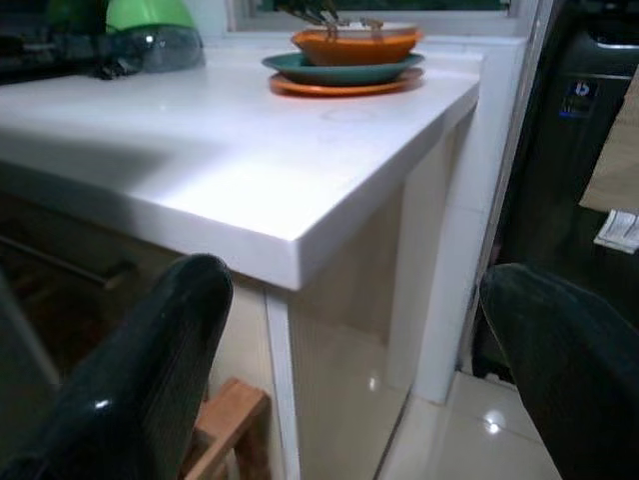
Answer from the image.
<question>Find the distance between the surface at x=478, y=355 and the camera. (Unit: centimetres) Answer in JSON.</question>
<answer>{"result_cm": 105.9}</answer>
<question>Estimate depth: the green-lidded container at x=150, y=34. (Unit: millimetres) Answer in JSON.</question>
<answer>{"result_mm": 762}</answer>
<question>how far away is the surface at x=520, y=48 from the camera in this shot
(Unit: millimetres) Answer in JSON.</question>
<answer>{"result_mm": 607}</answer>
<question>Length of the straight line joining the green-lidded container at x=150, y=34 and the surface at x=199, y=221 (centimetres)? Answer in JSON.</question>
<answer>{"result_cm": 67.9}</answer>
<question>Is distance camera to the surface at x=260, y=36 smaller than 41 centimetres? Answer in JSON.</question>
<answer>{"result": false}</answer>
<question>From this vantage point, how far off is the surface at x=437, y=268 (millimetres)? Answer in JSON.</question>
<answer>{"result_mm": 836}</answer>
